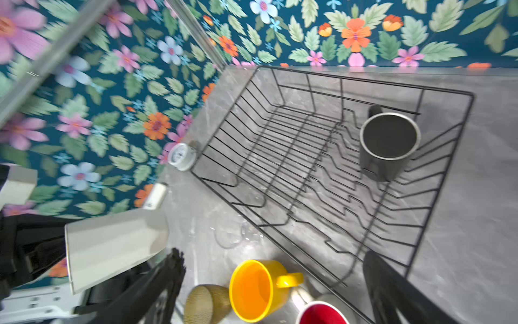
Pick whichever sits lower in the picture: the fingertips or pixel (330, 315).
pixel (330, 315)

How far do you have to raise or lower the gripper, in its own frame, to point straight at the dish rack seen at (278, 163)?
down 151 millimetres

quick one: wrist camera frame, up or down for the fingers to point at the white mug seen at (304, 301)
down

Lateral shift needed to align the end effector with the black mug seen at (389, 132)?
right 186 millimetres

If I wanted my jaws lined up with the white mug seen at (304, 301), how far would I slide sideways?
right 55 millimetres

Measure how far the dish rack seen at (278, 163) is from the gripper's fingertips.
400 millimetres

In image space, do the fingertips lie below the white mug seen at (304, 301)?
no

